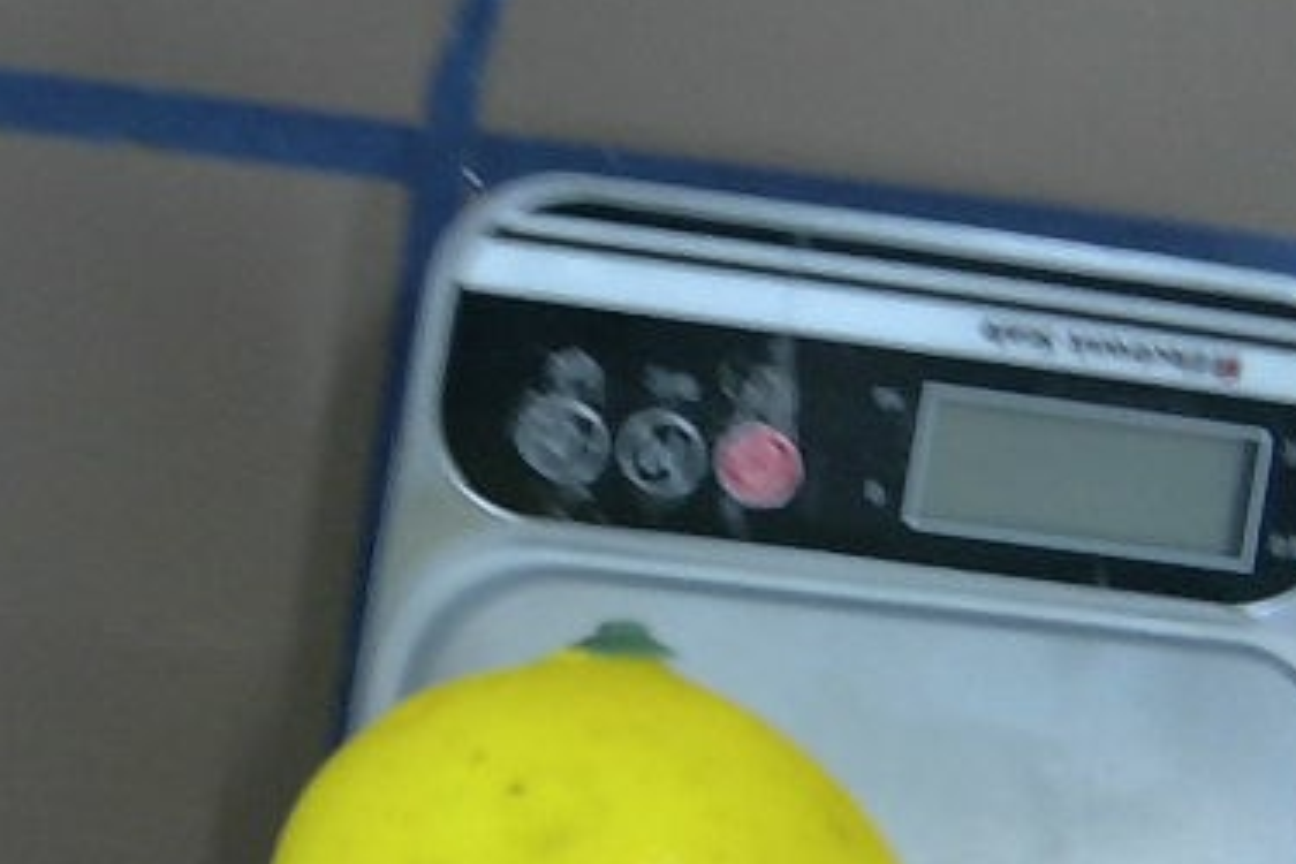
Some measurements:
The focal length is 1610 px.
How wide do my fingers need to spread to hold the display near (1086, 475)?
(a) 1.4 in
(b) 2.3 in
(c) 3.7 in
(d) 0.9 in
d
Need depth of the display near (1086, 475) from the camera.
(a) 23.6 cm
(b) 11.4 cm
a
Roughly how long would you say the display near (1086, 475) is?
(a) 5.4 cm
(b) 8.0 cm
a
